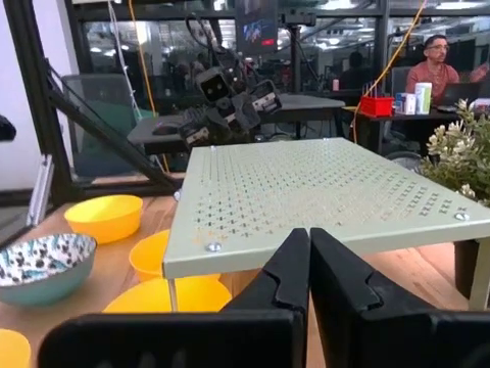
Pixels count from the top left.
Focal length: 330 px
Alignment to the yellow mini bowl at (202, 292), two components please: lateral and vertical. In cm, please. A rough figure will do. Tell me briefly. Just 9 centimeters to the left and 18 centimeters down.
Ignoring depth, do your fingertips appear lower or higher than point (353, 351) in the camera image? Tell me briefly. The fingertips are higher in the camera image.
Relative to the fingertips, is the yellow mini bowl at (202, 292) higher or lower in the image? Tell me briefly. In the image, the yellow mini bowl at (202, 292) appears lower than the fingertips.
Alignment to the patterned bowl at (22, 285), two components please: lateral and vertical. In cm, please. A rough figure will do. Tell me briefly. Just 28 centimeters to the left and 16 centimeters down.
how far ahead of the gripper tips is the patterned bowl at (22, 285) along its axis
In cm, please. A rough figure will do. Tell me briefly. The patterned bowl at (22, 285) is 19 centimeters ahead.
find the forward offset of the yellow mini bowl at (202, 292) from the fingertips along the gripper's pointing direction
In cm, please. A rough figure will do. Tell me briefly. About 20 centimeters.
